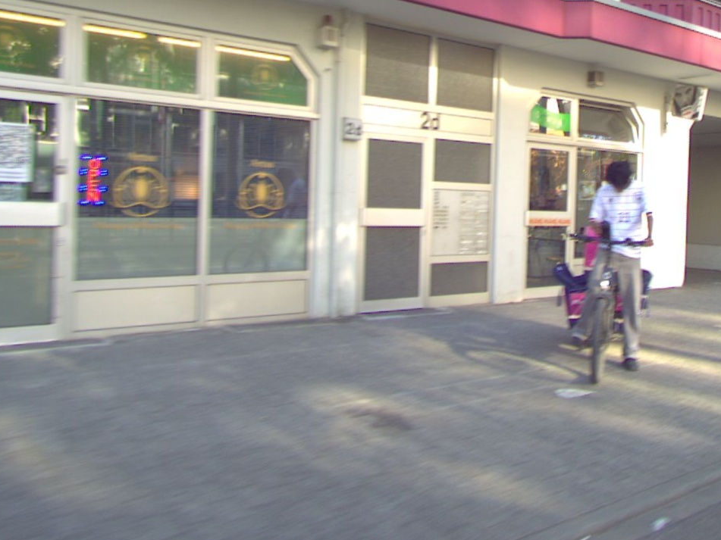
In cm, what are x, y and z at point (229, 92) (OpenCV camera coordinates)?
(-132, -176, 784)

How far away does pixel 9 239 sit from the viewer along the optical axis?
7.03 m

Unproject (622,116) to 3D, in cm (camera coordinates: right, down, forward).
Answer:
(471, -267, 1297)

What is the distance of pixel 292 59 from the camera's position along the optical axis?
8.21 metres

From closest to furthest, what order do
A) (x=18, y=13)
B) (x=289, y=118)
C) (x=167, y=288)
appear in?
(x=18, y=13)
(x=167, y=288)
(x=289, y=118)

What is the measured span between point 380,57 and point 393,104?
1.78ft

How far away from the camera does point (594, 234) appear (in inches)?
277

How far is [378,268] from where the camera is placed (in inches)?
356

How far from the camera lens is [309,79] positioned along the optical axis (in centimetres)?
833

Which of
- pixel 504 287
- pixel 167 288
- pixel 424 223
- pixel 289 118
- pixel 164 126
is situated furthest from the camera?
pixel 164 126

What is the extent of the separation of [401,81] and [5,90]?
4.16 m

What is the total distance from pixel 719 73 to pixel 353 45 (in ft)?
21.7

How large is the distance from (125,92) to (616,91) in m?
7.18

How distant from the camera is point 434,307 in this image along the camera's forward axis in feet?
29.9

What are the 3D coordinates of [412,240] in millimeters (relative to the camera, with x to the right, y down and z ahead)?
(680, -367, 9733)

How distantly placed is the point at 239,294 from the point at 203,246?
0.63m

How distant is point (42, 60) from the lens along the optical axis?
6959 mm

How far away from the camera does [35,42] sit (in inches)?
272

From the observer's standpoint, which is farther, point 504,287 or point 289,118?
point 504,287

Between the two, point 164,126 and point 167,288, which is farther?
point 164,126

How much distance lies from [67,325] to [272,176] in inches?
94.7

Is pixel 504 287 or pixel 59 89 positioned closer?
pixel 59 89

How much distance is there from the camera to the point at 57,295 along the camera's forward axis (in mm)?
7170
